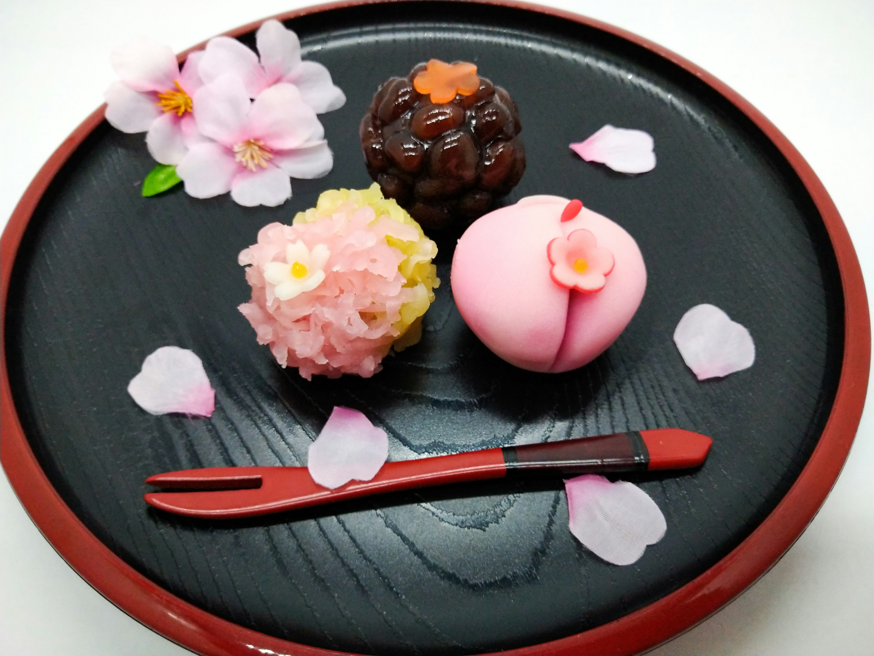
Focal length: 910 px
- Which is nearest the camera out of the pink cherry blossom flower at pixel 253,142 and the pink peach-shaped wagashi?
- The pink peach-shaped wagashi.
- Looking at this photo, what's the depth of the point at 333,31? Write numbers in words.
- Twenty-nine centimetres.
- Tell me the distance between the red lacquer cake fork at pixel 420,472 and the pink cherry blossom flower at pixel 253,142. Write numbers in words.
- Eleven centimetres.
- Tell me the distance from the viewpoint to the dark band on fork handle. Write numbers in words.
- Twenty-one centimetres.
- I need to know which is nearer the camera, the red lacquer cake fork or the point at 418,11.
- The red lacquer cake fork.
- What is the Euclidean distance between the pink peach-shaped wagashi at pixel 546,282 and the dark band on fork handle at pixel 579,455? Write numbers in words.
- Four centimetres.
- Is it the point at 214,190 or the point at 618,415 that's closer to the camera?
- The point at 618,415.
